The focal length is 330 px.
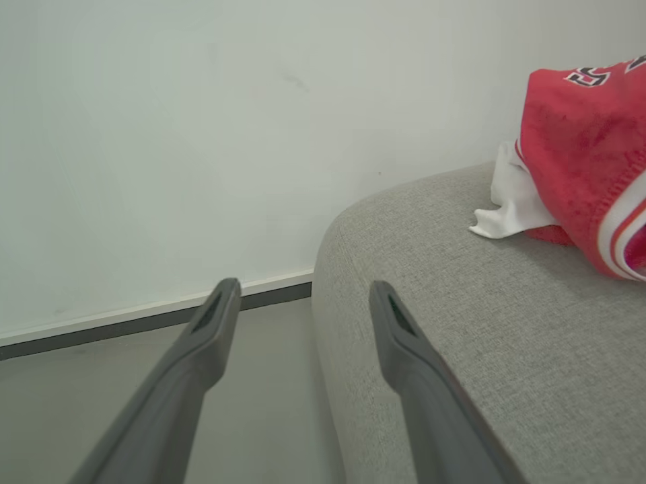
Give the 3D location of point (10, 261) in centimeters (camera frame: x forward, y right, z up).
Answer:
(55.4, -57.1, -3.4)

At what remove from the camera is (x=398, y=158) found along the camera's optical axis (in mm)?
594

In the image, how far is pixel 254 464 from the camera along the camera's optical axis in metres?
0.441

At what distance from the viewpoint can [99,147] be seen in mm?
494

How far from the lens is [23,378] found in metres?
0.606

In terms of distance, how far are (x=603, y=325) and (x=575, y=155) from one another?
8.8 cm

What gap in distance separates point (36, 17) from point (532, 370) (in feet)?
2.082

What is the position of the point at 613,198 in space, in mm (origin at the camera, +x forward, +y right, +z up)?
(158, 137, 21)

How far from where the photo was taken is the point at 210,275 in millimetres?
648

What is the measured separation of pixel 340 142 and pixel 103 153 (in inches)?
14.71

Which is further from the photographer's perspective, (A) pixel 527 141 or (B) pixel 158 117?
(B) pixel 158 117

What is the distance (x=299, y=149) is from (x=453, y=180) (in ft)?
0.967

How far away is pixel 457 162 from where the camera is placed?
615 millimetres

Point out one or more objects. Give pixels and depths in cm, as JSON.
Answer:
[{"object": "white skirting board", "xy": [148, 311], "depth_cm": 65.4}, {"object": "plain white wall", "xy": [114, 135], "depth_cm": 48.9}]

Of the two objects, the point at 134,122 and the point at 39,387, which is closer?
the point at 134,122

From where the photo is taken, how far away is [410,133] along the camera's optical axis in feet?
1.881

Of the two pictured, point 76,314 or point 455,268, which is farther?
point 76,314

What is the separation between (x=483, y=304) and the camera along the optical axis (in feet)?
0.642
